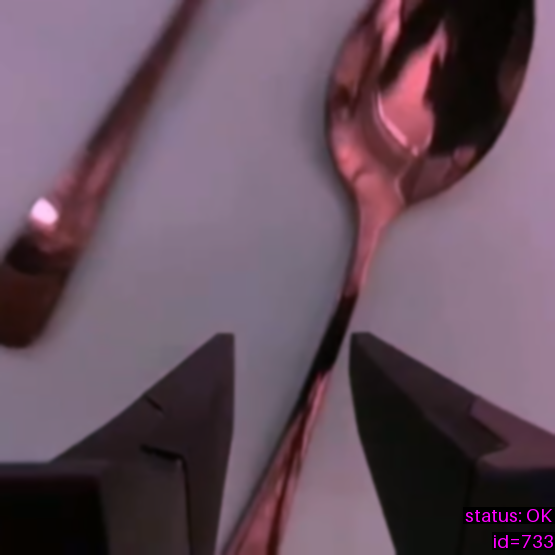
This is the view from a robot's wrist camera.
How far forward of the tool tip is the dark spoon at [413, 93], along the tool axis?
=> 1.6 cm
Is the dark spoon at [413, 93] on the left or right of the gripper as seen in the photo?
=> right
